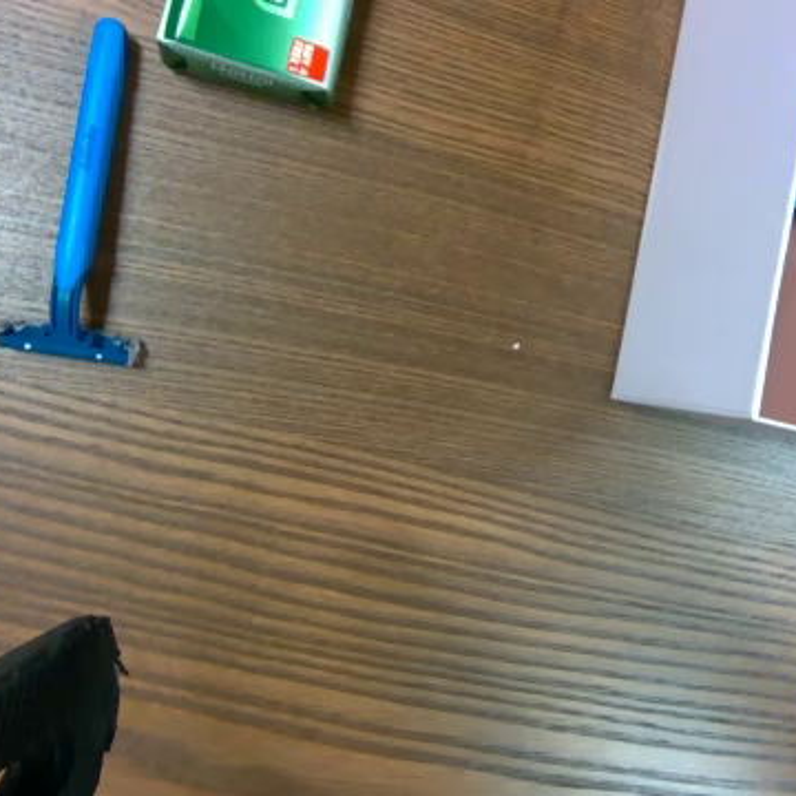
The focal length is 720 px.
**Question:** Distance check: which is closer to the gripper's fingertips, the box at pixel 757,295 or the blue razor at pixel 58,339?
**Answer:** the box

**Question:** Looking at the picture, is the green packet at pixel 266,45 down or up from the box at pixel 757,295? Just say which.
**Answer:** up

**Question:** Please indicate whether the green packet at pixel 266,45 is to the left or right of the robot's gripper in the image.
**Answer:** left

